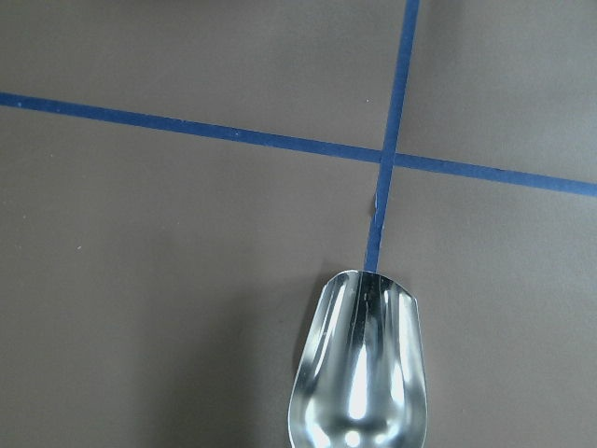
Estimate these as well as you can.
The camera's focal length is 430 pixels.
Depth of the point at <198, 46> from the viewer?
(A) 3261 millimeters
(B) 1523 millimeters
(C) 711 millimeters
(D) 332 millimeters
(D)
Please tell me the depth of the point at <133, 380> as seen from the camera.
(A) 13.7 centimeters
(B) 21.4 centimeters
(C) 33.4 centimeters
(C)
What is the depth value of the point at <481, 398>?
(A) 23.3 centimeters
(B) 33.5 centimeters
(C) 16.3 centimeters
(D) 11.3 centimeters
(B)
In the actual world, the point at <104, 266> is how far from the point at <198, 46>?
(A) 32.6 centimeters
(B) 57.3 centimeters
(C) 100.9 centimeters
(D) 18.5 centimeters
(D)
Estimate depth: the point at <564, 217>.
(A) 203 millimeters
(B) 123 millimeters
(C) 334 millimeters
(C)
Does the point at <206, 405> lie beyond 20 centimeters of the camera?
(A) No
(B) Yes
(B)
